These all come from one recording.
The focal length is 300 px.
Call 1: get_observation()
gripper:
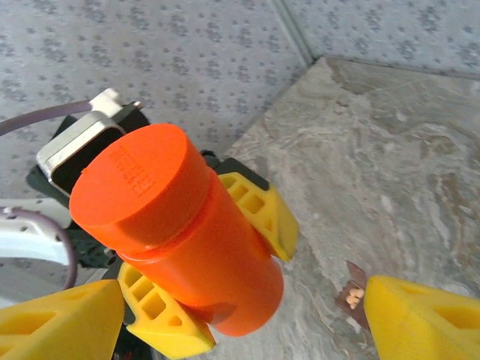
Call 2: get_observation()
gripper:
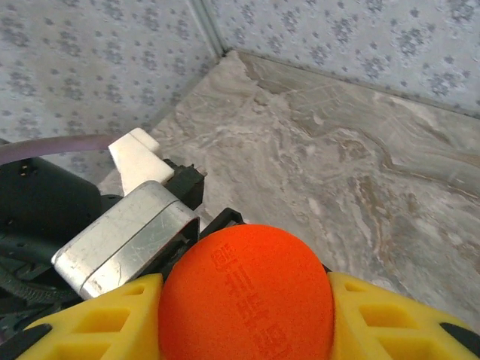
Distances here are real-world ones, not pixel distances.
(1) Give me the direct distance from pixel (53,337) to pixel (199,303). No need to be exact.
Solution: My estimate is 3 centimetres.
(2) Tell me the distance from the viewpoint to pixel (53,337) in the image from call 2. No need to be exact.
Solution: The depth is 6 centimetres.
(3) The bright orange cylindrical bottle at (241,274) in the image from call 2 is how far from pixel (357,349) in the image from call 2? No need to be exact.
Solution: Approximately 3 centimetres.
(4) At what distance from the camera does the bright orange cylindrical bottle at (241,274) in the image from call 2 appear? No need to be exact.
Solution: Roughly 8 centimetres.
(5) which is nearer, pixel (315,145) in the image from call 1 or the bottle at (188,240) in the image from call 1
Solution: The closer one is the bottle at (188,240) in the image from call 1.
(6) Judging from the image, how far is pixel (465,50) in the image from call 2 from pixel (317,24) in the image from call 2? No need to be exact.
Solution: Close to 24 centimetres.
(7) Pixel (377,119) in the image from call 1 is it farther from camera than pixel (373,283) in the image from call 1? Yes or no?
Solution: Yes
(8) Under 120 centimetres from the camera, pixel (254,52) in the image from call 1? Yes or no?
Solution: Yes
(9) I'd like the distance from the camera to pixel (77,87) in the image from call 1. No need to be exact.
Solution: Pixel (77,87) in the image from call 1 sits about 64 centimetres away.
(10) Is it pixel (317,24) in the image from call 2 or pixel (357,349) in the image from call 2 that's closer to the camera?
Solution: It's pixel (357,349) in the image from call 2.
